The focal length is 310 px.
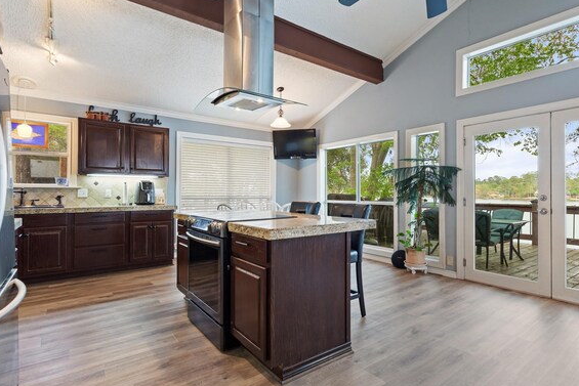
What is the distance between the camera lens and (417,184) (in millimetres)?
4019

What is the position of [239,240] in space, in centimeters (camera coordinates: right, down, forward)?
(-33, 31, 207)

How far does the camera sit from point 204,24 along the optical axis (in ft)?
10.7

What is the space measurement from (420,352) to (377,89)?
413cm

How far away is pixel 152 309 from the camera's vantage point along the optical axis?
119 inches

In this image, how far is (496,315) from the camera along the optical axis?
273 cm

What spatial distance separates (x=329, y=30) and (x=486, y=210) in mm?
3098

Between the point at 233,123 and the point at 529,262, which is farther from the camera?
the point at 233,123

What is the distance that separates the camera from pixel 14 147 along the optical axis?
420 centimetres

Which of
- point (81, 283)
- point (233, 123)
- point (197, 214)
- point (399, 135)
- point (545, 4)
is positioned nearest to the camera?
point (197, 214)

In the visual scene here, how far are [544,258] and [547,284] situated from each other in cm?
27

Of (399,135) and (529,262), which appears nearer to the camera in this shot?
(529,262)

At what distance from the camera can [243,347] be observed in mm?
2264

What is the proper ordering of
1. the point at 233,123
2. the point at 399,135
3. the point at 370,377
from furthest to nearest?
the point at 233,123 → the point at 399,135 → the point at 370,377

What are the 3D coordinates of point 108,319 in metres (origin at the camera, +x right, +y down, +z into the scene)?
(-1.59, 1.12, 2.79)

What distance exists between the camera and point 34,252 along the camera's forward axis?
3.82 meters

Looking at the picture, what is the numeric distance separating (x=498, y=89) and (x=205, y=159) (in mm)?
4639

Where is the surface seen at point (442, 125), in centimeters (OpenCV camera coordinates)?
(210, -93, 412)

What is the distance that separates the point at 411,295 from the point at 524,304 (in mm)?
1077

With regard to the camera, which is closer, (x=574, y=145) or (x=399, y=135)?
(x=574, y=145)

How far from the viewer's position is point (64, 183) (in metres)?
4.46

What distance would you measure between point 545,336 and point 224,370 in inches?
95.6

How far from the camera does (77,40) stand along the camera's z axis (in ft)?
11.8
